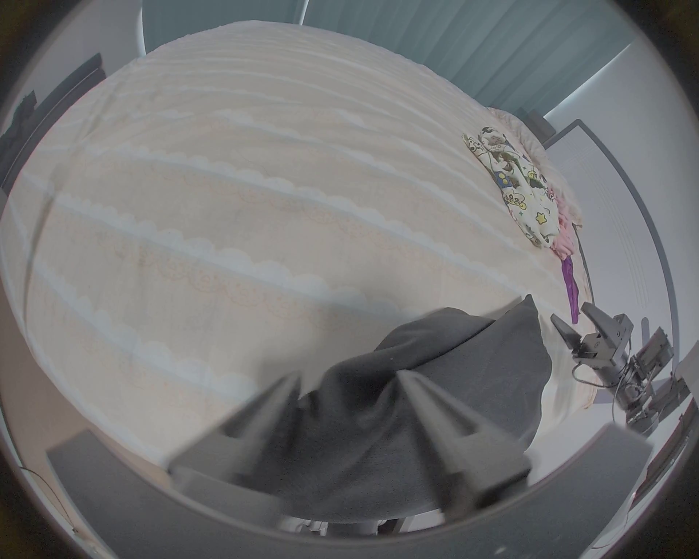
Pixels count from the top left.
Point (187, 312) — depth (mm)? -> 99 millimeters
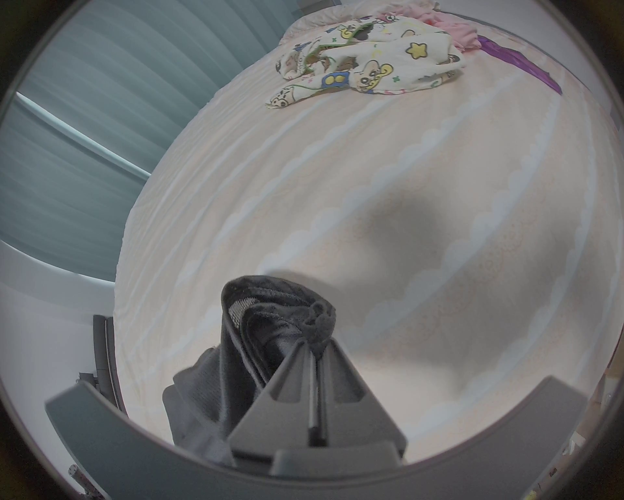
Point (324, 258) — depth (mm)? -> 119 millimeters
